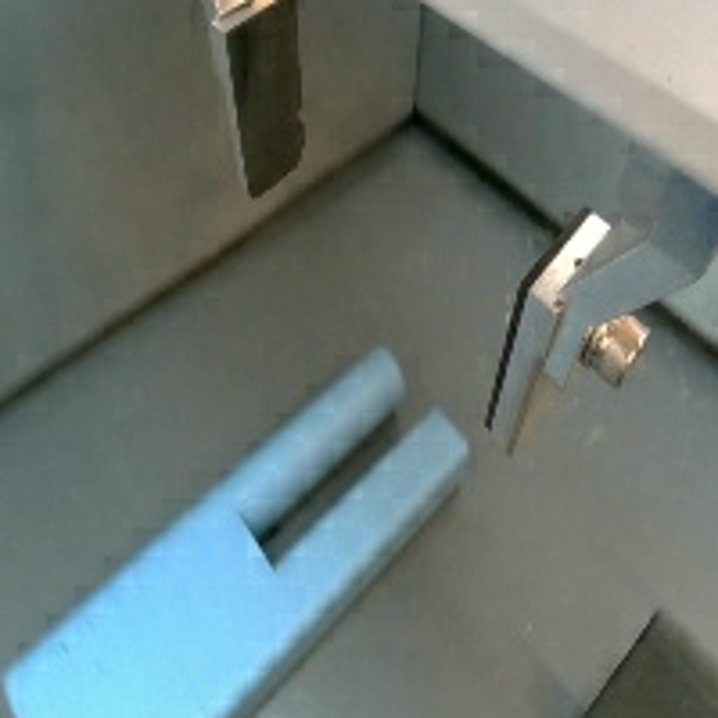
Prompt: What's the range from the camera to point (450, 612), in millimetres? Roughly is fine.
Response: around 191 mm

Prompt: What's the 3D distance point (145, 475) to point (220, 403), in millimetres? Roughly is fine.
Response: around 36 mm

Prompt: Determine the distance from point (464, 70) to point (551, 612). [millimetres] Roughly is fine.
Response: around 220 mm

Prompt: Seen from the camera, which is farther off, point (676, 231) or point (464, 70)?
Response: point (464, 70)

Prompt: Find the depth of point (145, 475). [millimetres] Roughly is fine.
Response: around 212 mm

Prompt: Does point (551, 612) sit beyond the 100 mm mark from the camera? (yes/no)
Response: yes

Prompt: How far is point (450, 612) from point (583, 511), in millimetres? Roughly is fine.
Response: around 62 mm

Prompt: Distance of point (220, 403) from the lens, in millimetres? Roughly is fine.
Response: around 230 mm

